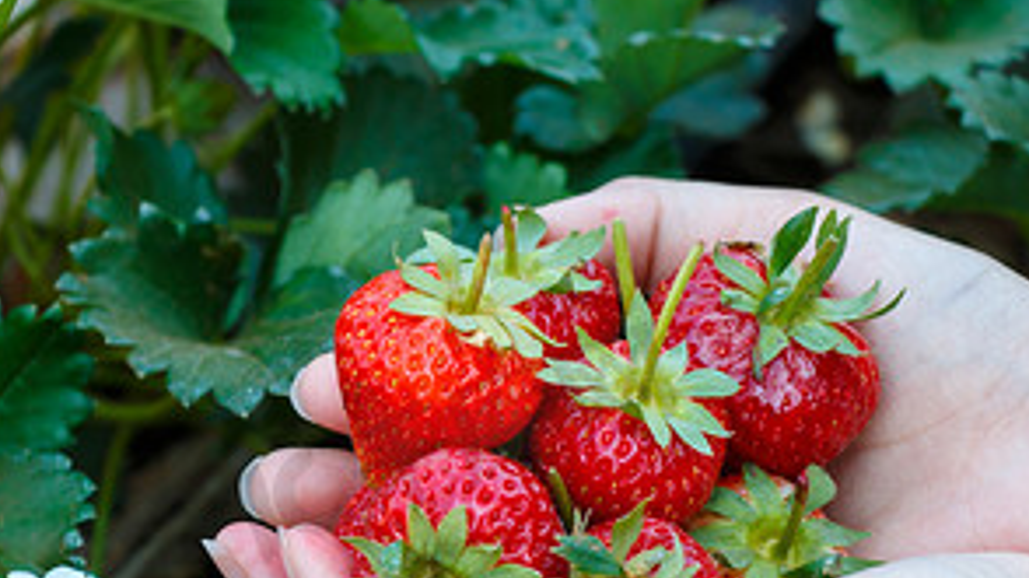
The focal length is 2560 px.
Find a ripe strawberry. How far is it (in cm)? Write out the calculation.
Position in the image: (631, 422)
Edges: (607, 520), (691, 253)
Size in the image = √((691 − 607)² + (520 − 253)²) = 280 px
True size ≈ 5.7 cm
Depth = focal length × true size ÷ size in the image = 2560 × 5.7 ÷ 280 = 52.1 cm
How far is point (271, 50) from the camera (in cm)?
65.0
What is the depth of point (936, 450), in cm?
59.9
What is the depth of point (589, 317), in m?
0.549
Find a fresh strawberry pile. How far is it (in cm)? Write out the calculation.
Position in the image: (593, 436)
Edges: (348, 506), (873, 373)
Size in the image = √((873 − 348)² + (506 − 373)²) = 542 px
True size ≈ 11.0 cm
Depth = focal length × true size ÷ size in the image = 2560 × 11.0 ÷ 542 = 52.0 cm
